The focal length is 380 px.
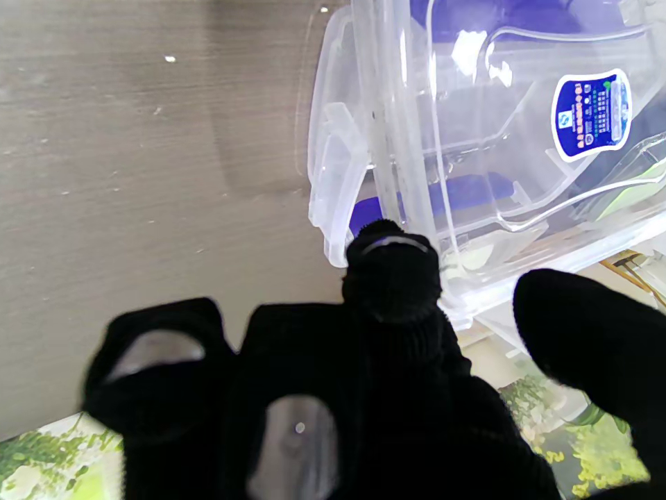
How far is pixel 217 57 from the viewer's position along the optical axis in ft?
0.547

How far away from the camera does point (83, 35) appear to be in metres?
0.142

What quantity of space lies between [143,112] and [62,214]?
7.5 cm

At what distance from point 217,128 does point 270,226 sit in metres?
0.102

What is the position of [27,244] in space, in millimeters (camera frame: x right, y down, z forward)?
(-159, -3, 212)

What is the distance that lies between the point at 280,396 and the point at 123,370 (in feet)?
0.098

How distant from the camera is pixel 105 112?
169 millimetres

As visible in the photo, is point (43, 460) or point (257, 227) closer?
point (257, 227)

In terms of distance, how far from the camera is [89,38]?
0.143m

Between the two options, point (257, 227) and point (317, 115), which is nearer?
point (317, 115)

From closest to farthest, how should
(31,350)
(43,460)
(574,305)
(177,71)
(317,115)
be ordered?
(574,305)
(177,71)
(317,115)
(31,350)
(43,460)

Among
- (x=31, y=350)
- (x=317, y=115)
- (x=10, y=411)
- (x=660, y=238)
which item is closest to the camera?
(x=317, y=115)

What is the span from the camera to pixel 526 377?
48.2cm

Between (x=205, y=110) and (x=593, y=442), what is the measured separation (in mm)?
531

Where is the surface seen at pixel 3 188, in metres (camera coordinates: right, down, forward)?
(-0.145, -0.027, 0.180)

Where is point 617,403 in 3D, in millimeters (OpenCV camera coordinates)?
(67, 36, 83)

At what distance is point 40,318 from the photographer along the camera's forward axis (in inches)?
10.63

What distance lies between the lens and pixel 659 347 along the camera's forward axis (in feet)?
0.257

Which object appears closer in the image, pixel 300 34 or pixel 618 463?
pixel 300 34

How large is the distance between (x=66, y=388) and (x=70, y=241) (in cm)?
22.8

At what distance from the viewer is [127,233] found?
23.6 cm

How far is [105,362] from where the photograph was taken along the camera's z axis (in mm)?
75

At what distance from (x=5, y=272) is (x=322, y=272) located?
0.794ft
